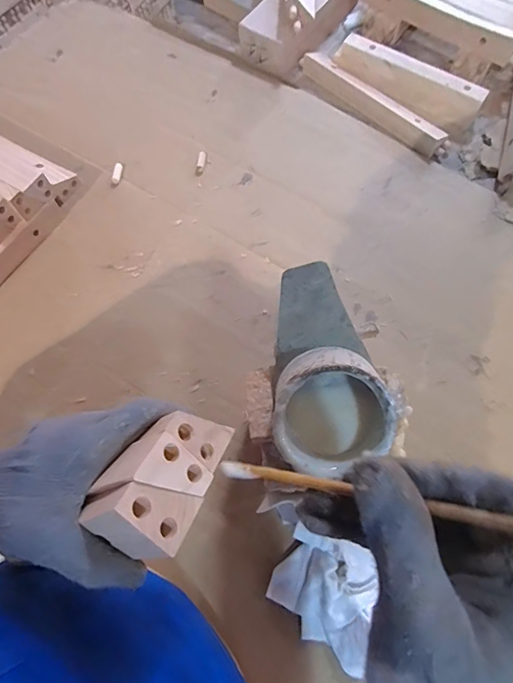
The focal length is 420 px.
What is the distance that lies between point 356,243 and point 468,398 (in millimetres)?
237

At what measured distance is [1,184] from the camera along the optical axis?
1.595 feet

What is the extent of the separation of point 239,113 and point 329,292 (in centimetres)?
44.4

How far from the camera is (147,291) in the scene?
20.71 inches

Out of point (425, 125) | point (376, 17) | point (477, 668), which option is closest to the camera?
point (477, 668)

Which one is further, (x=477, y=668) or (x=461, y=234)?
(x=461, y=234)

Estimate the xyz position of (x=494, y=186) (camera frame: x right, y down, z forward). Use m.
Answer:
(0.335, -0.218, 0.587)

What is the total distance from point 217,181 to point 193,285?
6.58 inches

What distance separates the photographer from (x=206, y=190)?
58.4 centimetres

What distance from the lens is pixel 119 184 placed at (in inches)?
23.05

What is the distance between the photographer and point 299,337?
1.055 ft

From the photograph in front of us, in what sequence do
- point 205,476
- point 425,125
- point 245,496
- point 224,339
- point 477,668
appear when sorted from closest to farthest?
point 477,668
point 205,476
point 245,496
point 224,339
point 425,125

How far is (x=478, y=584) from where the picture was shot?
14.6cm

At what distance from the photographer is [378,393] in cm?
28.4

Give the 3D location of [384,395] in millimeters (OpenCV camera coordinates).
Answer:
(86, 36, 281)

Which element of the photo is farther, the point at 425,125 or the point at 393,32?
the point at 393,32

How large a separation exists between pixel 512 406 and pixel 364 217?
0.296 m

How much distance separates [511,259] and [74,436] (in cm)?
55.2

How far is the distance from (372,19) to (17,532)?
815mm

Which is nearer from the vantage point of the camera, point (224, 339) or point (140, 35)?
point (224, 339)

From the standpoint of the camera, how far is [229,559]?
420 millimetres

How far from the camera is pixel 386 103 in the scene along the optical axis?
60.9cm

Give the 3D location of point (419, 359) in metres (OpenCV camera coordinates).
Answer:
(0.195, 0.021, 0.499)
